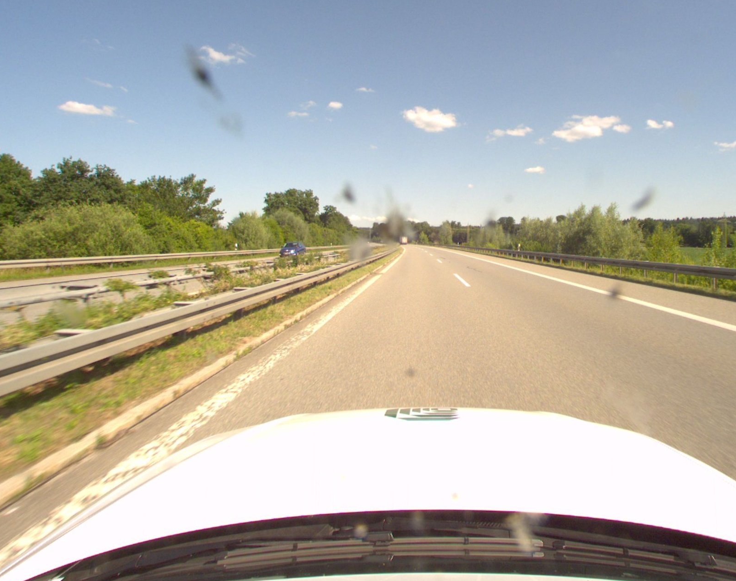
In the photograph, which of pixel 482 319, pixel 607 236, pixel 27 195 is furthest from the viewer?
pixel 27 195

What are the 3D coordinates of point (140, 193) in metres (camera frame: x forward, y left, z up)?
(71.39, 34.37, 15.03)

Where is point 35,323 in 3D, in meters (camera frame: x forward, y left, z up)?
(4.86, 3.24, -0.29)

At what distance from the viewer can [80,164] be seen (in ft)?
153

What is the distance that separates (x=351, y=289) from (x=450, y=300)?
4.26 metres

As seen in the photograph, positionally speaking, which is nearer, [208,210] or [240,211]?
[240,211]

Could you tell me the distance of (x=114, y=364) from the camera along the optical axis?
547 cm

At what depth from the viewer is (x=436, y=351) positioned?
624 cm

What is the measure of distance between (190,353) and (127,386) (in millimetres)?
1213

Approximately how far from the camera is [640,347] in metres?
6.00

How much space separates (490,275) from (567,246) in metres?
22.2

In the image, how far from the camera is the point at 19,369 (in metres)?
3.79

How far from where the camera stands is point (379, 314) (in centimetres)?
978

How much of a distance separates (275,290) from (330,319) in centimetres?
131

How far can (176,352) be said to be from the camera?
236 inches

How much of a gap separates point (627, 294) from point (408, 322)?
684 centimetres

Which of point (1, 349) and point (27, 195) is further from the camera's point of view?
point (27, 195)

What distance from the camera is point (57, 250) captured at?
2811cm

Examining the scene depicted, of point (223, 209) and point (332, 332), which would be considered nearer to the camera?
point (332, 332)

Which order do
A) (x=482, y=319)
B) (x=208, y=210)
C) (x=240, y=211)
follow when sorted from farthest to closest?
(x=208, y=210), (x=240, y=211), (x=482, y=319)

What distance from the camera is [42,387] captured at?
468cm

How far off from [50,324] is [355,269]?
17.8 meters

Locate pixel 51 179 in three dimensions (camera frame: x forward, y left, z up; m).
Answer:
(45.62, 30.13, 10.75)
